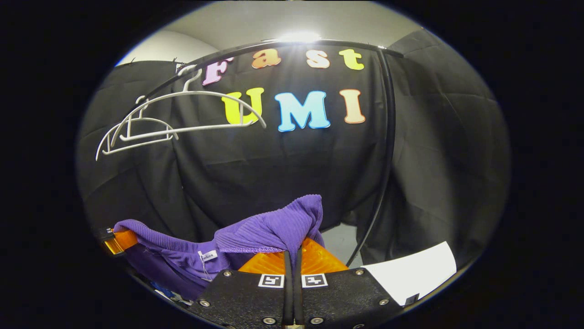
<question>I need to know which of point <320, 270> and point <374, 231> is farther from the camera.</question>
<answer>point <374, 231></answer>
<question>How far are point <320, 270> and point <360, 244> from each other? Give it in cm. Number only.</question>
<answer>32.6</answer>
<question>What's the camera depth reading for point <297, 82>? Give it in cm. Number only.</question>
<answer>74.2</answer>
